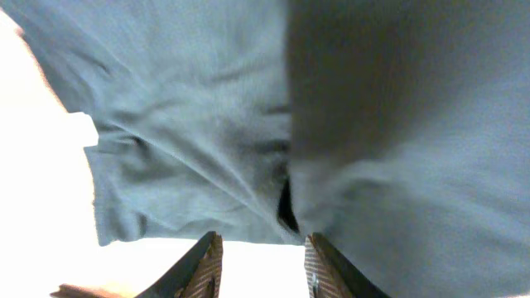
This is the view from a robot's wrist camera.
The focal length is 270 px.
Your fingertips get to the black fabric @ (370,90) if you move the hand 2.4 inches right, 1.5 inches up and 3.2 inches forward.
